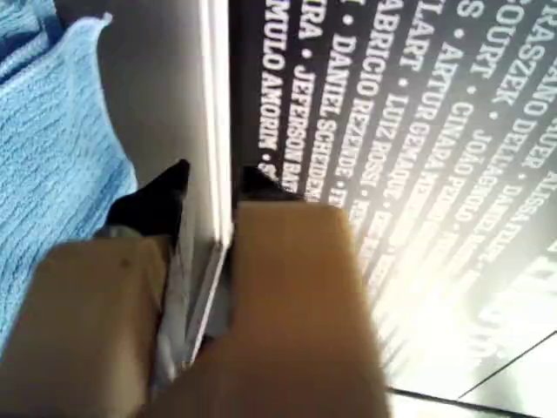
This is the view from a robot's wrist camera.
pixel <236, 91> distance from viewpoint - 654 mm
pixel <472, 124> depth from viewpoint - 621 mm
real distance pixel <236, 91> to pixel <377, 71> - 196 mm
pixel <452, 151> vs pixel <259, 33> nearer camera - pixel <259, 33>
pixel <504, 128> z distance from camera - 617 mm
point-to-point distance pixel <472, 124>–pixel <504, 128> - 43 mm
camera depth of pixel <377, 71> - 585 mm
